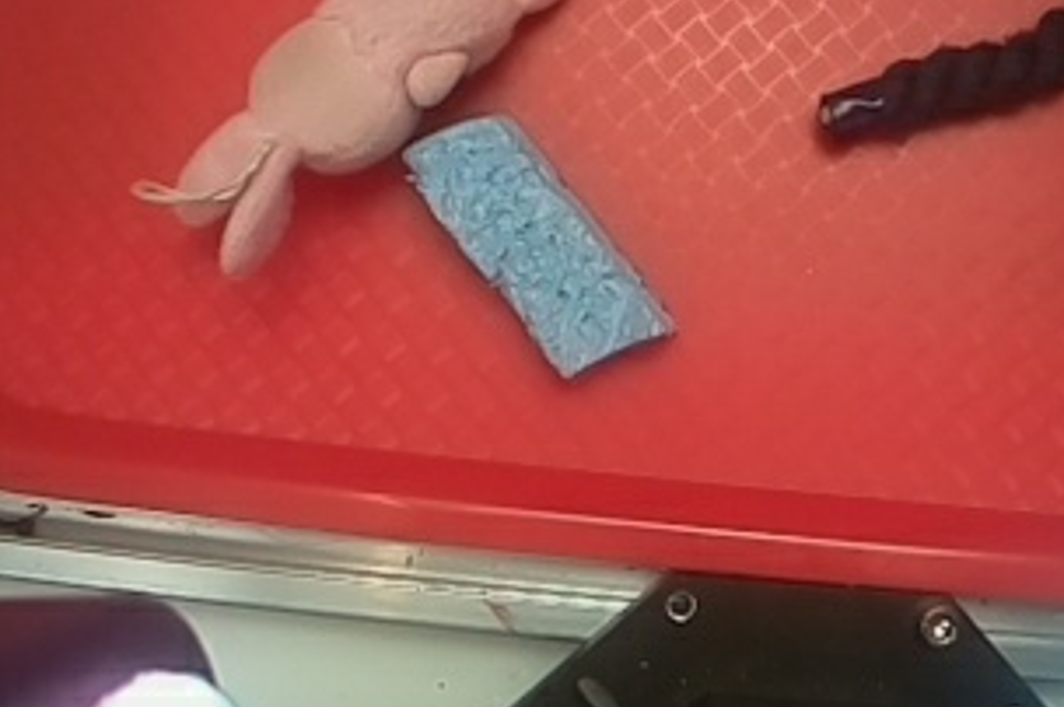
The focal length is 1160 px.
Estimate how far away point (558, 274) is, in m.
0.269
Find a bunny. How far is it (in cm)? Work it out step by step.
Pixel: (369, 64)
Edges: (306, 20), (411, 132)
Span in the image = √((411 - 306)² + (132 - 20)²) = 154 px
True span ≈ 3.4 cm
Distance = focal length × true span / span in the image = 1160 × 3.4 / 154 = 25.6 cm
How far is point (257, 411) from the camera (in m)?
0.288
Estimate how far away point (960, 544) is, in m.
0.271
